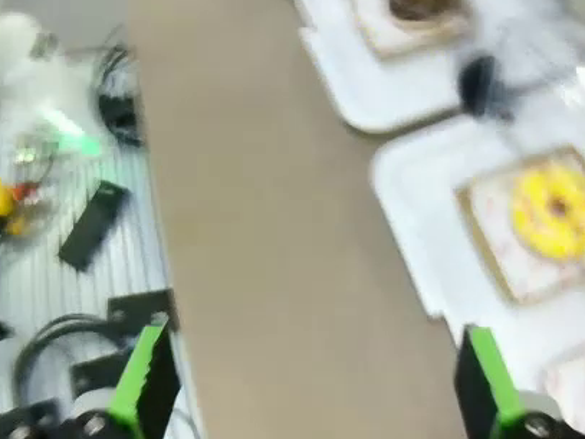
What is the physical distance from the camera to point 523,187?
47.8 centimetres

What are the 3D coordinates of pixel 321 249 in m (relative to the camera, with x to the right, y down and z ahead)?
(0.030, 0.031, 0.534)

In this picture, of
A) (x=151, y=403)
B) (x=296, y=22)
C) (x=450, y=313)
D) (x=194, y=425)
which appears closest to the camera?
(x=151, y=403)

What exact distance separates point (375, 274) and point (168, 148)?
30.5 cm

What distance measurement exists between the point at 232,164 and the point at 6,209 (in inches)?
17.80

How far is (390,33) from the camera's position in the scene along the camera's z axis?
2.035ft

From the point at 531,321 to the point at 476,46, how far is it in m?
0.328

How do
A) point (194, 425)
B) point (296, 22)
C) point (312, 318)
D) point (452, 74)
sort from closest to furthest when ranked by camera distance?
point (312, 318) < point (452, 74) < point (194, 425) < point (296, 22)

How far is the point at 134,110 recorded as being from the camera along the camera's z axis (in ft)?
2.759

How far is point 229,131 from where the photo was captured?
62.7 cm

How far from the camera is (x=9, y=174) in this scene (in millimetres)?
862

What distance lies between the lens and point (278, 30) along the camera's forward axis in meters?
0.680

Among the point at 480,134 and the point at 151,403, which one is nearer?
the point at 151,403

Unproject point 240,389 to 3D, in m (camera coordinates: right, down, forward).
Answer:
(-0.050, 0.166, 0.490)

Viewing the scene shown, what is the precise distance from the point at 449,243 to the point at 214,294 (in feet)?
0.809

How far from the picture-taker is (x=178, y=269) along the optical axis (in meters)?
0.563

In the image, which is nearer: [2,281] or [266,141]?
[266,141]

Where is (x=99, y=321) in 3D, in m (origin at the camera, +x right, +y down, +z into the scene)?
(-0.273, 0.145, 0.694)

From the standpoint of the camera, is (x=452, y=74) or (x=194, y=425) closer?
(x=452, y=74)

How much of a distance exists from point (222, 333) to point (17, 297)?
0.469 m

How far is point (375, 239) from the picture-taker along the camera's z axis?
1.725 ft

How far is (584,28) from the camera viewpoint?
0.544 metres
